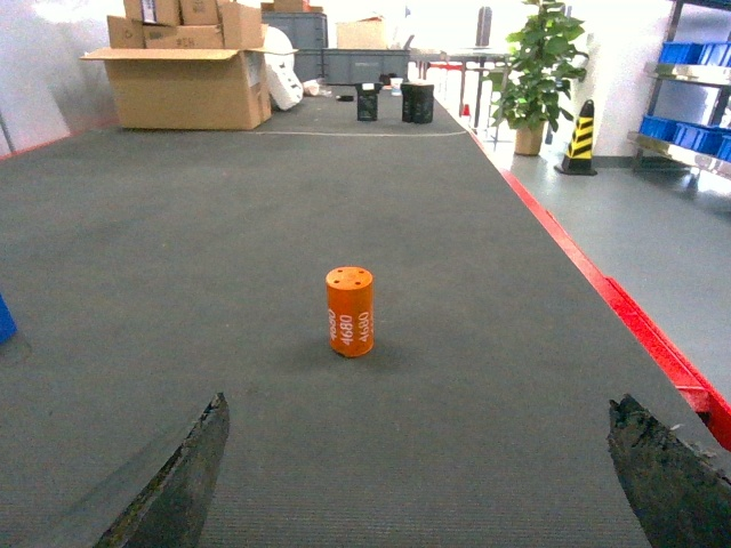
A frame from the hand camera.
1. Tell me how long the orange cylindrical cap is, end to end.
88 millimeters or so.
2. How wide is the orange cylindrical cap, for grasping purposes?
The orange cylindrical cap: about 42 millimeters.
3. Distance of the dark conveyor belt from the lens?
That's 663 millimeters.
